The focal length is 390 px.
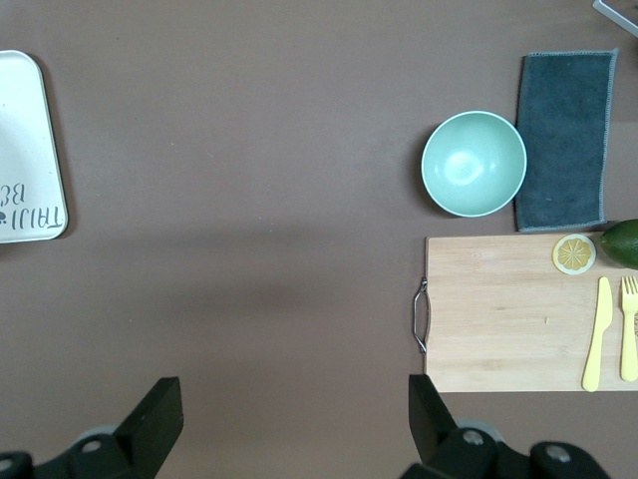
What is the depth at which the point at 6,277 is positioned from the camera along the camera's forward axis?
1.938 ft

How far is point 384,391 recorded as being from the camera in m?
0.595

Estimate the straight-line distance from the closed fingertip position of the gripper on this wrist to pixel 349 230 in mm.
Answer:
408

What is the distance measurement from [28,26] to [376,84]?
0.493 m

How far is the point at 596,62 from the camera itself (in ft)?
1.689

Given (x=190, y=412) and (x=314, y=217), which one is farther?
(x=190, y=412)

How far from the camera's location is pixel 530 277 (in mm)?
551

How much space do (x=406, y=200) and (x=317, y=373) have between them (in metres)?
0.296

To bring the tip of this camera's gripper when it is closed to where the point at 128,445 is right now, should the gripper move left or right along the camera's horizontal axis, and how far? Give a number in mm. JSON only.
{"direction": "left", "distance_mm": 46}

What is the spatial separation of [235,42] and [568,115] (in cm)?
46.9

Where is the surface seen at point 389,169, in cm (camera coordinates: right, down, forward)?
(9.6, -10.2, 54.7)

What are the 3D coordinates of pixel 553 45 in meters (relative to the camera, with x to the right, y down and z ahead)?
(0.314, -0.264, 0.516)

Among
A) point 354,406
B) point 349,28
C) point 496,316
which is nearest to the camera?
point 349,28

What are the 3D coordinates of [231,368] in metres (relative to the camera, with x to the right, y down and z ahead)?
(-0.139, 0.199, 0.599)

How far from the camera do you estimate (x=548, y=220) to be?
545 mm

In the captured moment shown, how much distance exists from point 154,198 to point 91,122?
0.139 metres

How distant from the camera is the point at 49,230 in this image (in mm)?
573

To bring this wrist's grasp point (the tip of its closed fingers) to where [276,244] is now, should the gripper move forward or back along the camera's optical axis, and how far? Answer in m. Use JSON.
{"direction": "forward", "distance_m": 0.404}

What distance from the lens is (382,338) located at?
0.583 m

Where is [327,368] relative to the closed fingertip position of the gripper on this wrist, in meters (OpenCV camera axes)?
(0.020, 0.137, 0.430)

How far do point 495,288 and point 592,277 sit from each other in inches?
5.42

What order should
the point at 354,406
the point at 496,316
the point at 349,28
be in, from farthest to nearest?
1. the point at 354,406
2. the point at 496,316
3. the point at 349,28

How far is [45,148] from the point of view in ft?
1.826

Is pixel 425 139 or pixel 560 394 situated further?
pixel 560 394

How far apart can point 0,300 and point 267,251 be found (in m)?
0.429

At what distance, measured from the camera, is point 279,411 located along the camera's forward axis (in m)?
0.607

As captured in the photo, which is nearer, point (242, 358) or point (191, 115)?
point (191, 115)
